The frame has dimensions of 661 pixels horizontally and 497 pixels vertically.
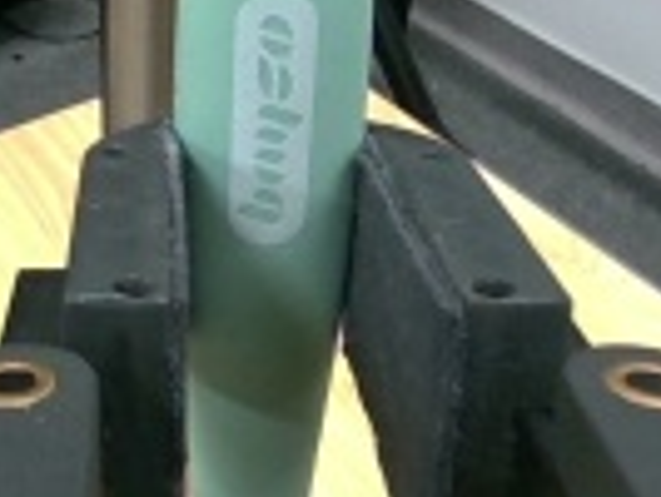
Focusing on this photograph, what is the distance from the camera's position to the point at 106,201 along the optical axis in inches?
3.42

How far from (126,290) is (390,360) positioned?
2.7cm

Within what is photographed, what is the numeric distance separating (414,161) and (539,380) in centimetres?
2.6

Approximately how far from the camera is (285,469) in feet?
0.421

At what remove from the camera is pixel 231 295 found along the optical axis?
0.108 metres

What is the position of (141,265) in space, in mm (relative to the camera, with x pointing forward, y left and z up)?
(78, 14, -1)

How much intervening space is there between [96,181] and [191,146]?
1.1 cm

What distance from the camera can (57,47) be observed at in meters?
1.900

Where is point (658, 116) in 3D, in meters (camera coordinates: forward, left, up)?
(1.763, -0.503, 0.210)

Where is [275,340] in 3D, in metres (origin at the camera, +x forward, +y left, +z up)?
(0.112, 0.006, -0.009)

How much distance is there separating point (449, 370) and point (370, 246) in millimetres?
21

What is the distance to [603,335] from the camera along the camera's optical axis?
60.2 cm

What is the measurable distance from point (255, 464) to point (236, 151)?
0.145 ft

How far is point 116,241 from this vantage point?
81 mm

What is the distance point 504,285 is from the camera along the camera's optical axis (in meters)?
0.079

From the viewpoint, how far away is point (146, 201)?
0.286 ft

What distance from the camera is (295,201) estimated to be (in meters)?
0.100
